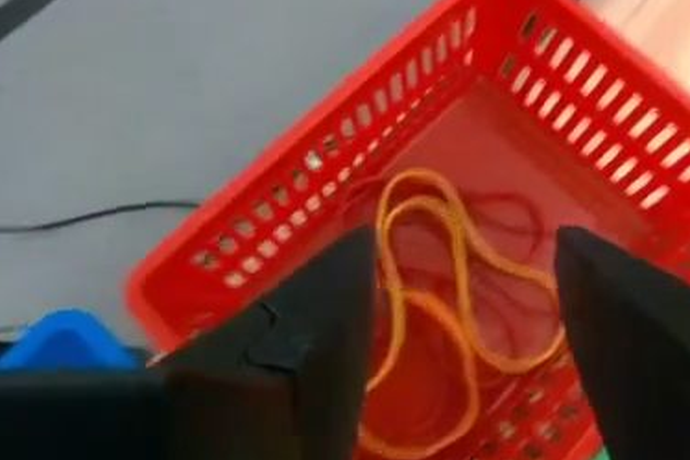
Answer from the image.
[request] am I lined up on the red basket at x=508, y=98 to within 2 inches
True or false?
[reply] true
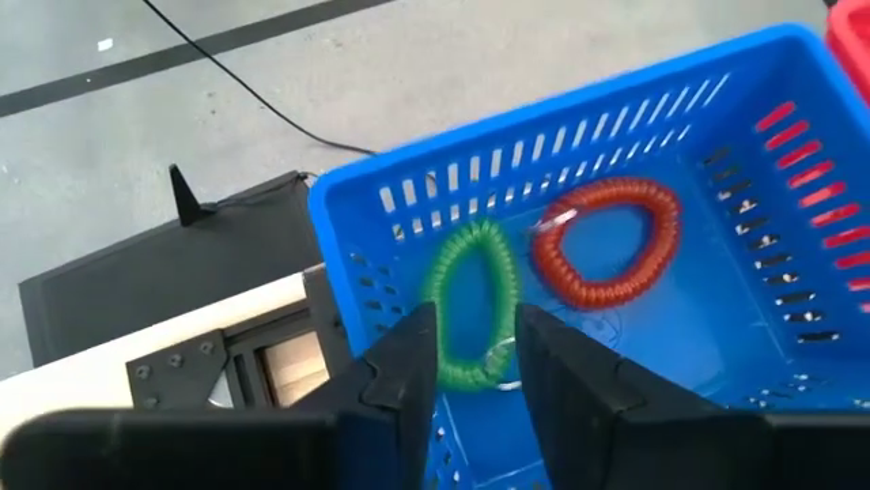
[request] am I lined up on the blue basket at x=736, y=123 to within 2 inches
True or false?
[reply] false
